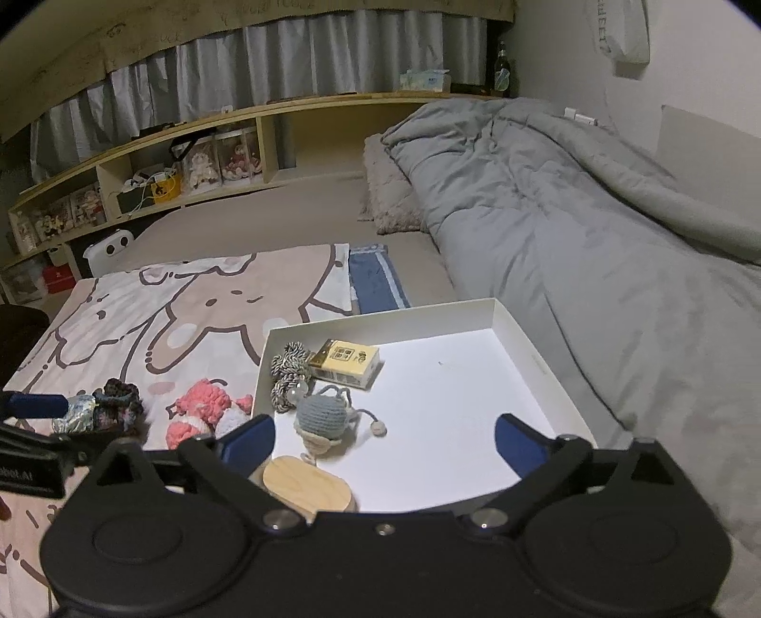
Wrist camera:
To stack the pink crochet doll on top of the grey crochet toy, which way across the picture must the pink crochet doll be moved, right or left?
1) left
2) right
2
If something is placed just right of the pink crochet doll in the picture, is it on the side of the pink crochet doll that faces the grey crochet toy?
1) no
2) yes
2
